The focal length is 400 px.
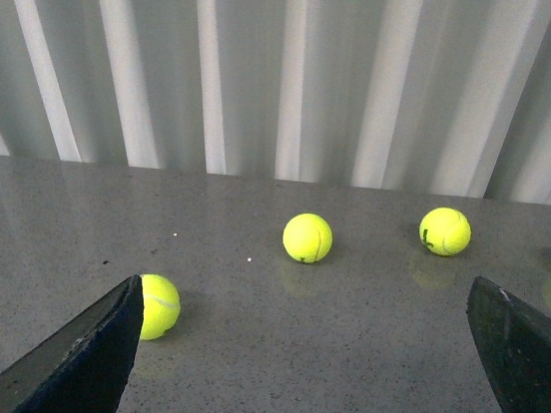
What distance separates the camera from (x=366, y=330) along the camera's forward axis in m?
0.456

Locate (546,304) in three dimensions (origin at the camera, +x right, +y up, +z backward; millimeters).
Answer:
(348, -126, -514)

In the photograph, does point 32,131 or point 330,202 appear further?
point 32,131

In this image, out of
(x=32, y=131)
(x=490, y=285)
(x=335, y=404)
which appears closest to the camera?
(x=490, y=285)

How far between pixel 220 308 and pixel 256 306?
43 millimetres

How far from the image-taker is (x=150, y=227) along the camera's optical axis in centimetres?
60.5

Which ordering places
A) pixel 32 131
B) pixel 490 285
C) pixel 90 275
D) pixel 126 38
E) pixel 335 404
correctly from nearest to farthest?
1. pixel 490 285
2. pixel 335 404
3. pixel 90 275
4. pixel 126 38
5. pixel 32 131

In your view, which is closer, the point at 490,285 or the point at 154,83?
the point at 490,285

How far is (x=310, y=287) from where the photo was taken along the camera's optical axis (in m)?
0.512

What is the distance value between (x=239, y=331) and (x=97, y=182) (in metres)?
0.444

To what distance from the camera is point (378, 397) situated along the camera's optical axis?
383mm

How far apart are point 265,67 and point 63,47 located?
0.358 meters

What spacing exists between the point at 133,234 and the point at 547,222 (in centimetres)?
69.2

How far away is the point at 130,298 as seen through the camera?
9.0cm

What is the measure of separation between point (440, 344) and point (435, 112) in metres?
0.408

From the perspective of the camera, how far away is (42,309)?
0.449 metres

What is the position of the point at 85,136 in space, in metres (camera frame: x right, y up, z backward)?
(-0.381, 0.141, -0.787)

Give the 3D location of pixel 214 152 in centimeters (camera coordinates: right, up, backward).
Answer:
(-11.7, 10.3, -75.5)

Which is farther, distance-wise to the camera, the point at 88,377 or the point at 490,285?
the point at 490,285

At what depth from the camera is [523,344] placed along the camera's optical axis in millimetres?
81

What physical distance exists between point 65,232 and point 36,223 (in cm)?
5.8

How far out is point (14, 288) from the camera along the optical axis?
0.475m

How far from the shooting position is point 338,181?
0.765 meters
